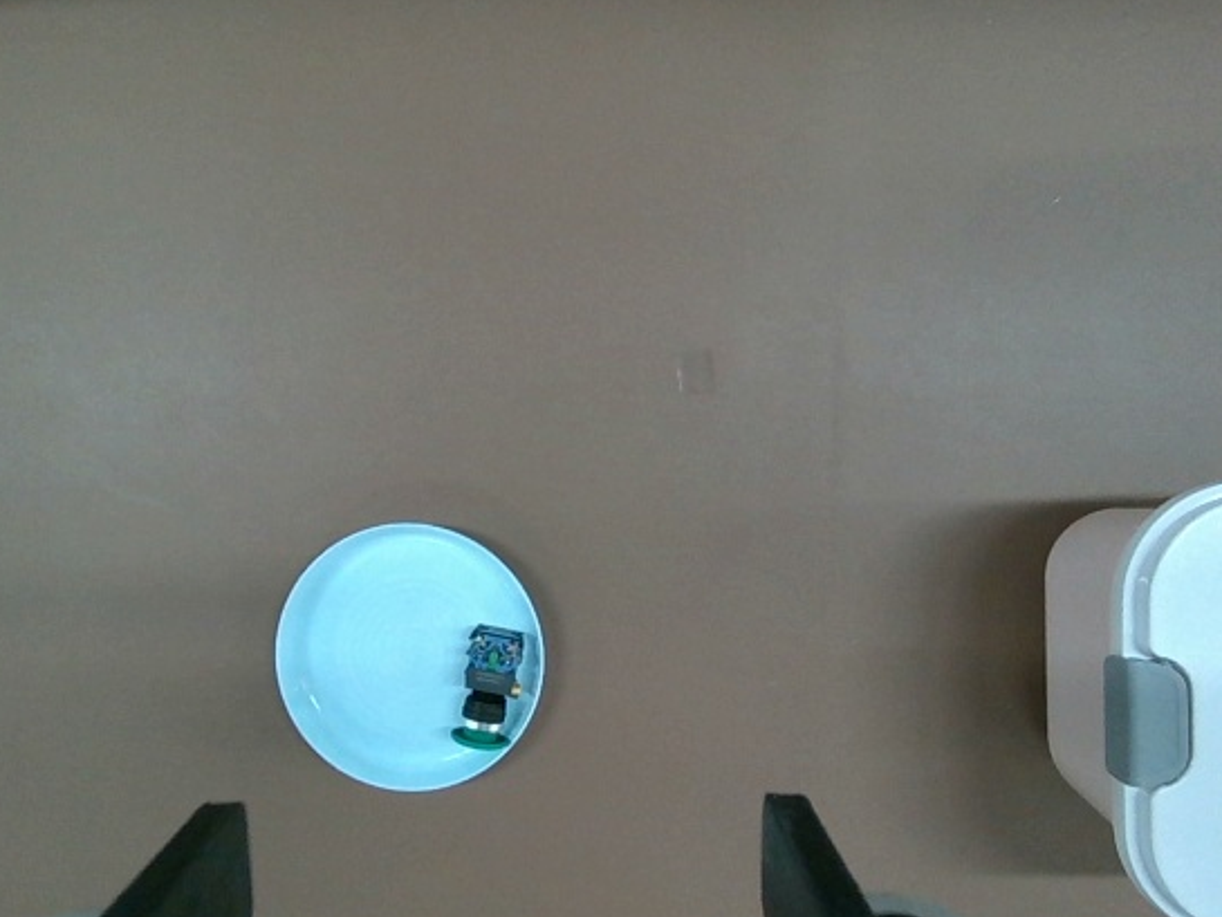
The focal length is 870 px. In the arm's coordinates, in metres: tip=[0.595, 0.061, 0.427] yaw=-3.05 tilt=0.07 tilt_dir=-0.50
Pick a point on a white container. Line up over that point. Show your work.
White container: pixel (1158, 727)
Where the gripper would land: (588, 543)
Gap right in the picture ≈ 0.293 m
Gap up in the picture ≈ -0.081 m
Picture right, in the arm's axes = (cos(yaw), sin(yaw)) = (cos(-3.05), sin(-3.05)) = (-0.996, -0.091)
Picture up, in the arm's axes = (-sin(yaw), cos(yaw)) = (0.091, -0.996)
Move = gap right * picture right + gap up * picture up = 0.293 * (-0.996, -0.091) + (-0.081) * (0.091, -0.996) = (-0.299, 0.054) m
Target = tip + move = (0.595, 0.061) + (-0.299, 0.054) = (0.296, 0.115) m
Distance to move = sqrt((-0.299)^2 + 0.054^2) = 0.304 m
Lined up before the move (within 0.02 m)? 0.304 >= 0.02, so no
